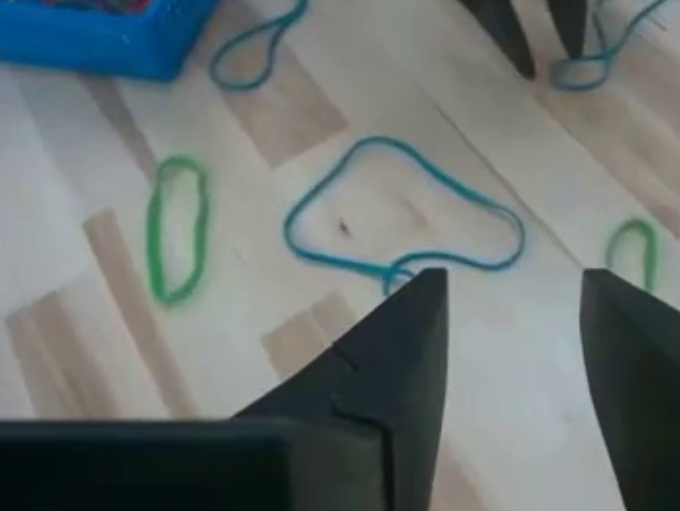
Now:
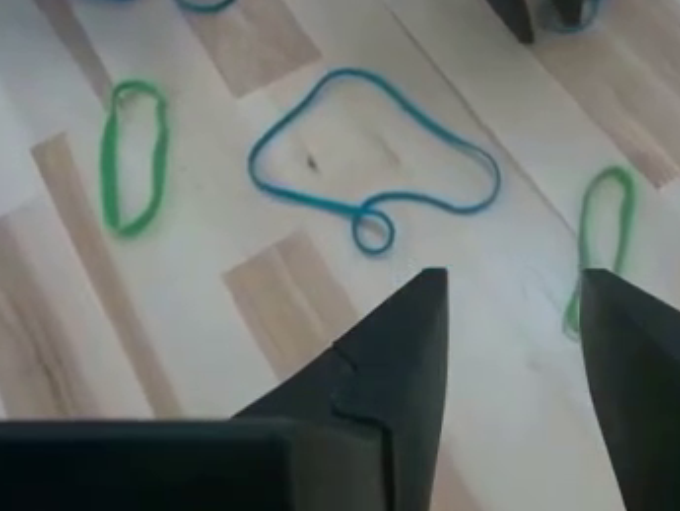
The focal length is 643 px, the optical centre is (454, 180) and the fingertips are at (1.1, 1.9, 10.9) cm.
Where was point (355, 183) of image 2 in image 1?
[385, 244]
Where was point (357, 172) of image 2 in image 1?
[387, 234]
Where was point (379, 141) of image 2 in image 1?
[407, 204]
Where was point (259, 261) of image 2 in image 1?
[295, 323]
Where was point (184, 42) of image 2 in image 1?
[222, 119]
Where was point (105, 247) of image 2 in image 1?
[151, 316]
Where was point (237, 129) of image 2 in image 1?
[273, 198]
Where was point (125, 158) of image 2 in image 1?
[168, 229]
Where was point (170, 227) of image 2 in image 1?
[212, 294]
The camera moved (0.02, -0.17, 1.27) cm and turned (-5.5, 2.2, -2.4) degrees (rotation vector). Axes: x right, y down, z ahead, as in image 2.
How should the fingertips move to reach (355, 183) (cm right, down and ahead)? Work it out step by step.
Match in image 1: (385, 244)
Lens distortion: small
With the camera's turn undone = (385, 244) rotated by (5.5, -2.2, 2.4) degrees = (359, 179)
Parallax in x = 359 - 355 = 4 px, too small to triangulate
Estimated depth: about 28.2 cm
Right of the camera = (x - centre x) * depth / focal length = (355 - 454) * 28.2 / 643 = -4.3 cm
Down from the camera = (y - centre y) * depth / focal length = (183 - 180) * 28.2 / 643 = 0.1 cm
Offset = (right, down, depth) - fingertips = (-4.3, 0.1, 28.2) - (1.1, 1.9, 10.9) = (-5.4, -1.8, 17.3) cm
Between the fingers? no
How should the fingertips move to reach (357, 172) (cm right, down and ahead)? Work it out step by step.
Match in image 1: (387, 234)
Lens distortion: small
With the camera's turn undone = (387, 234) rotated by (5.5, -2.2, 2.4) degrees = (361, 169)
Parallax in x = 361 - 357 = 4 px, too small to triangulate
Estimated depth: about 28.5 cm
Right of the camera = (x - centre x) * depth / focal length = (357 - 454) * 28.5 / 643 = -4.3 cm
Down from the camera = (y - centre y) * depth / focal length = (172 - 180) * 28.5 / 643 = -0.4 cm
Offset = (right, down, depth) - fingertips = (-4.3, -0.4, 28.5) - (1.1, 1.9, 10.9) = (-5.4, -2.3, 17.6) cm
Between the fingers? no
